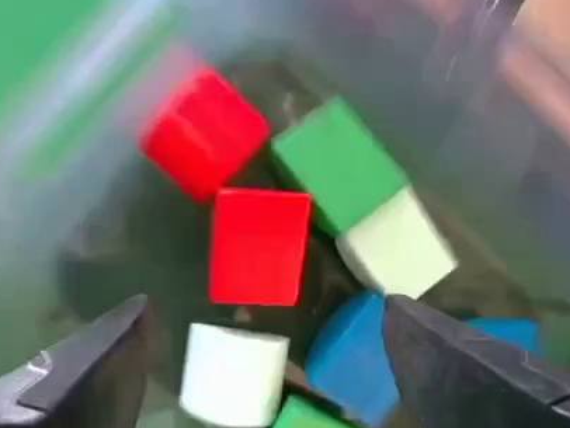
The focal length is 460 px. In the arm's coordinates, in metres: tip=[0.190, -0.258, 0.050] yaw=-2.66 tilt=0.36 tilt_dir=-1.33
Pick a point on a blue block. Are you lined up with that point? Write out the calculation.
Blue block: pixel (353, 358)
Where the gripper would land: (257, 298)
Offset right in the image ≈ 0.032 m
Offset up in the image ≈ -0.020 m
Image right, in the arm's axes = (cos(yaw), sin(yaw)) = (cos(-2.66), sin(-2.66)) = (-0.886, -0.463)
Image up, in the arm's axes = (-sin(yaw), cos(yaw)) = (0.463, -0.886)
Move = offset right × image right + offset up × image up = 0.032 × (-0.886, -0.463) + (-0.020) × (0.463, -0.886) = (-0.038, 0.003) m
Goal = tip + move = (0.190, -0.258) + (-0.038, 0.003) = (0.152, -0.255) m
Length of the move = √((-0.038)² + 0.003²) = 0.038 m
Lined up (within 0.02 m)? 0.038 ≥ 0.02, so no
